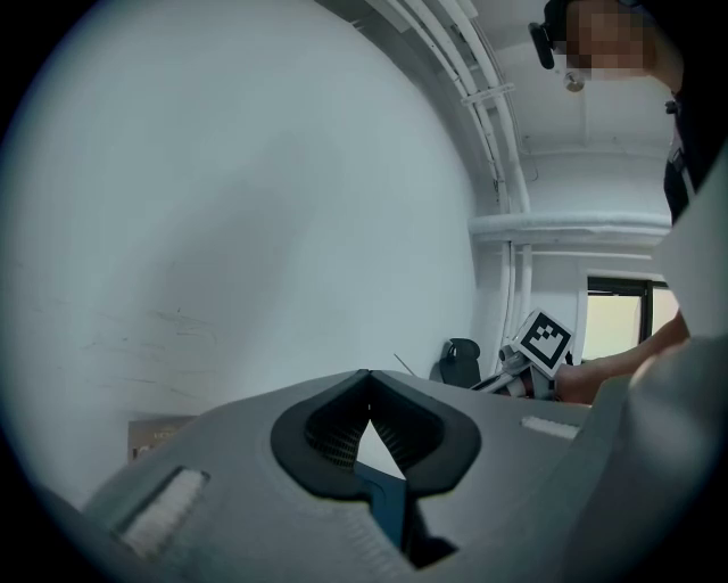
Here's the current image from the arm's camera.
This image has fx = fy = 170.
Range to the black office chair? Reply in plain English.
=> Maybe 101 centimeters.
